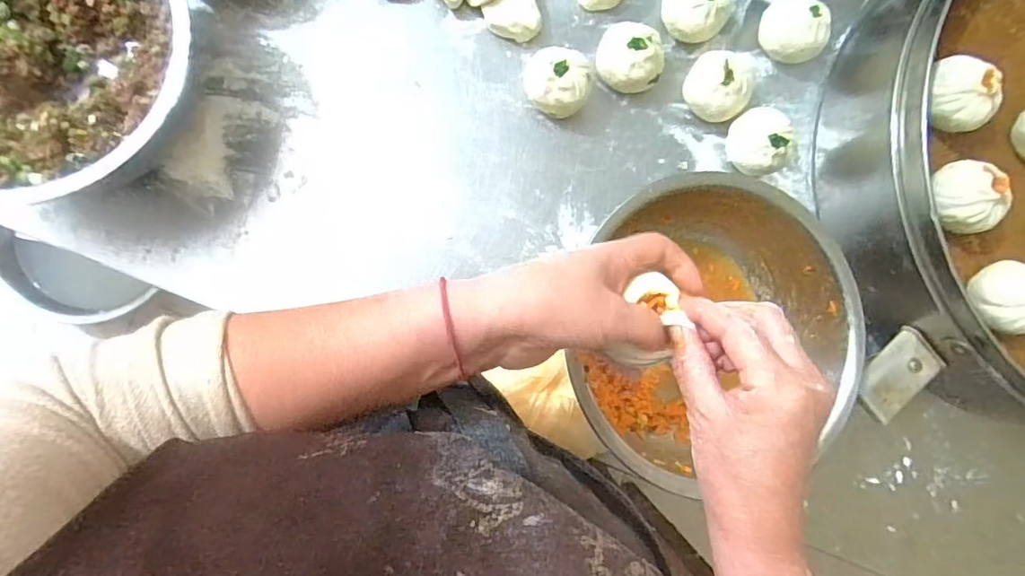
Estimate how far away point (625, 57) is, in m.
0.452
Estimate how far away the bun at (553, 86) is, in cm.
46.3
